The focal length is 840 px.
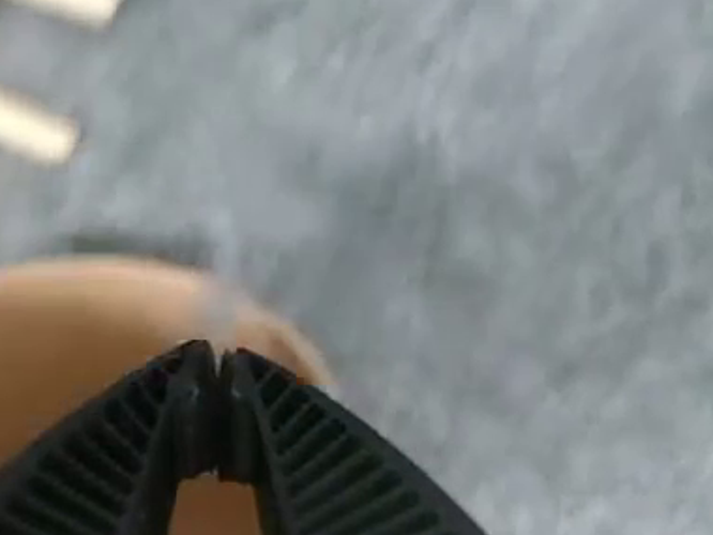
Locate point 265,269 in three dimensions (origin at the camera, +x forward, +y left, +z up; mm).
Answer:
(153, 17, 0)

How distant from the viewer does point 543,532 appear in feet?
0.63

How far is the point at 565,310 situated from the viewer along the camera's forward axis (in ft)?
0.55

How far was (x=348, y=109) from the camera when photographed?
0.14 meters

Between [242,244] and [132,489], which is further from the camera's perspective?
[242,244]

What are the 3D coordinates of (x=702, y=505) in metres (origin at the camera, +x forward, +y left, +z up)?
(0.194, -0.075, -0.052)

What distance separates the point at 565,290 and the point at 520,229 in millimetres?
16

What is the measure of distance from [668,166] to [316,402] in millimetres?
79

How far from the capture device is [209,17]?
0.13 m

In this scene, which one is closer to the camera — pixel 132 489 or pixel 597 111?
pixel 132 489

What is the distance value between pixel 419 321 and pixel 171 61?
6.7 centimetres

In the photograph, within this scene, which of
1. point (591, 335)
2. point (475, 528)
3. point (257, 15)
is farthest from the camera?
point (591, 335)

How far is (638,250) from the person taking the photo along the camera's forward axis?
162 mm

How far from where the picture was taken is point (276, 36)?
0.13 meters

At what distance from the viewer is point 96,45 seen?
0.430 feet

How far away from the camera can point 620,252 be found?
16.2 cm

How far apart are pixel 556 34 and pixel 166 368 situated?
0.271 ft

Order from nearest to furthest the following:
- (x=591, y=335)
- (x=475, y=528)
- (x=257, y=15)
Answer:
(x=475, y=528)
(x=257, y=15)
(x=591, y=335)

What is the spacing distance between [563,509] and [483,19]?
0.11 meters

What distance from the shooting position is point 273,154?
0.471 feet

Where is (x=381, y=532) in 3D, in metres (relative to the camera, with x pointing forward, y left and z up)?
(0.096, -0.003, -0.029)

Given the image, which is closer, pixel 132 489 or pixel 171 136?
pixel 132 489
